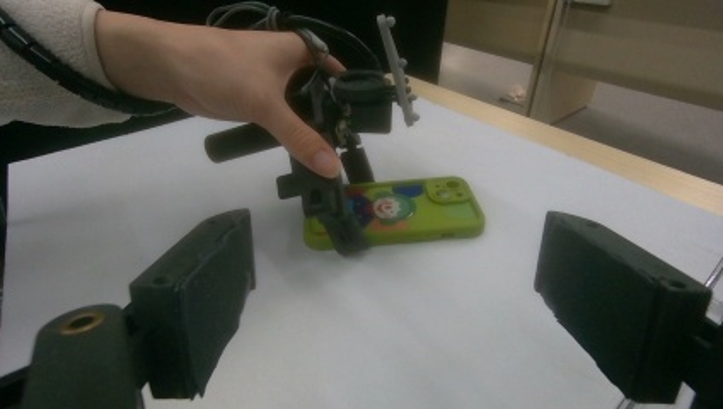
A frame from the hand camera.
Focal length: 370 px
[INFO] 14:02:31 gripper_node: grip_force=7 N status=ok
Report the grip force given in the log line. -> 7 N
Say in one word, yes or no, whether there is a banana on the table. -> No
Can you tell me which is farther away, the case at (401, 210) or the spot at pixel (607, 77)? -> the spot at pixel (607, 77)
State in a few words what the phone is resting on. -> On the white tabletop.
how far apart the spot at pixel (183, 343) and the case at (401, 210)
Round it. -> 27 cm
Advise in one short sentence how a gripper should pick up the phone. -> Grip it gently by its long edges, without pressing on the camera.
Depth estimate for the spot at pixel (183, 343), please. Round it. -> 6 cm
